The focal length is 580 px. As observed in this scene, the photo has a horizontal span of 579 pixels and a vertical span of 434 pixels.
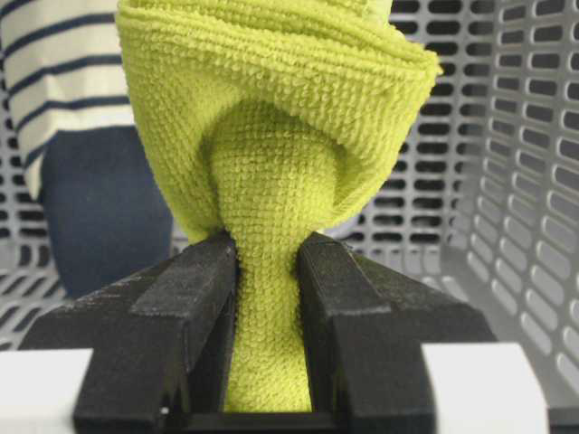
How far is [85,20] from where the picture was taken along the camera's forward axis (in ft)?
0.87

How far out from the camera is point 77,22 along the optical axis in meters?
0.27

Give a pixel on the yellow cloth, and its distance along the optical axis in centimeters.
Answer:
(271, 172), 13.8 centimeters

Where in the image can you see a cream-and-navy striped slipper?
(82, 136)

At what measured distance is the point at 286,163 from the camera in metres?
0.14

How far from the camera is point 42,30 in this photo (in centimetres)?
26.6
